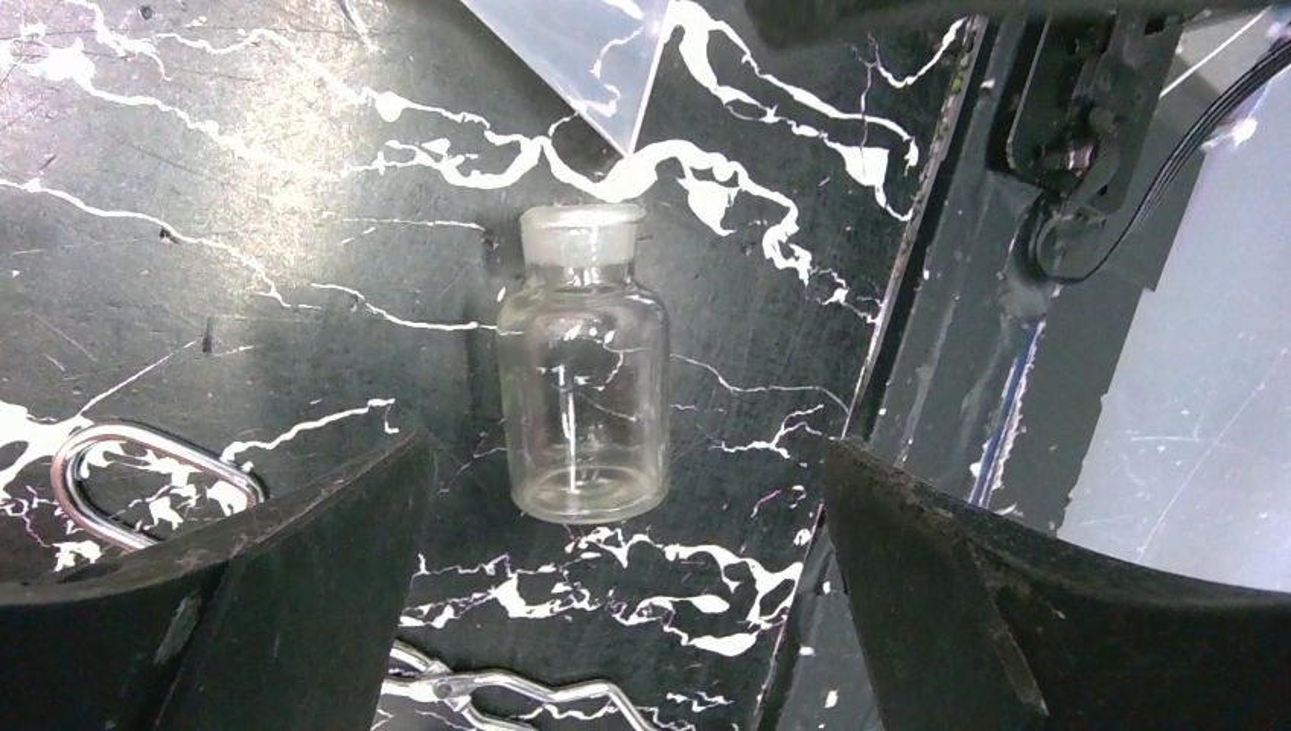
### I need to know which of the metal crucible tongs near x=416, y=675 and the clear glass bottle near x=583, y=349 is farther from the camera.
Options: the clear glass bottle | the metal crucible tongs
the metal crucible tongs

